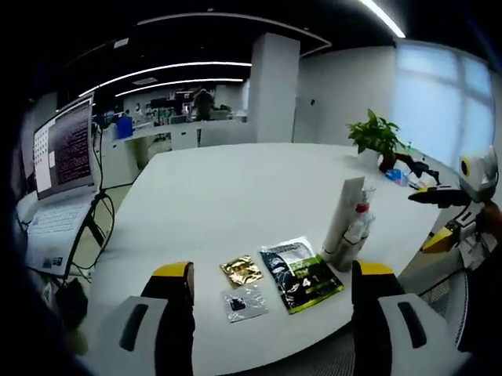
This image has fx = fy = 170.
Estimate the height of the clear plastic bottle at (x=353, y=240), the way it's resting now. around 0.126 m
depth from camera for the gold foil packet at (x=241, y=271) around 0.285 m
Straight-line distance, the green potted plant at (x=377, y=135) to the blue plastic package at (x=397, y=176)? around 0.281 m
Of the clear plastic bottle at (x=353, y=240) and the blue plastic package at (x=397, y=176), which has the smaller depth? the clear plastic bottle
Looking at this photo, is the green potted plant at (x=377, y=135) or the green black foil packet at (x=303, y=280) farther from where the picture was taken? the green potted plant
